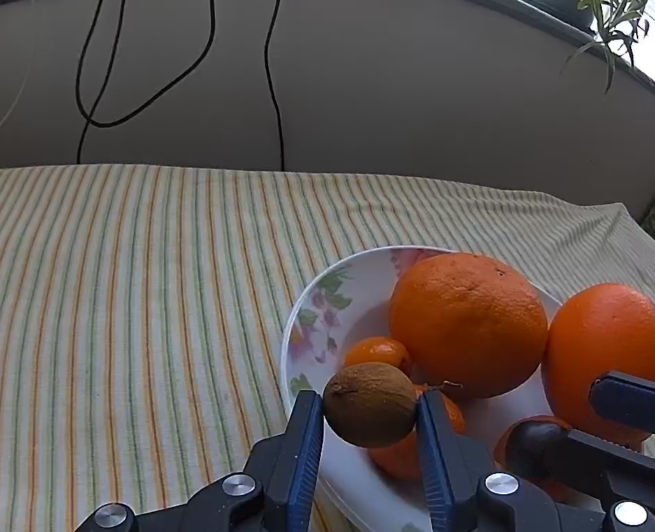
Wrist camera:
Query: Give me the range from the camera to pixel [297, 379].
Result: That's 152 mm.
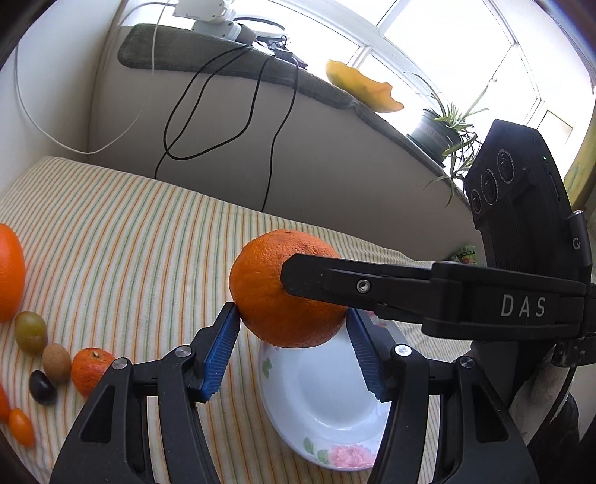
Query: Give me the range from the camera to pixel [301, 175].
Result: That's 432 mm.
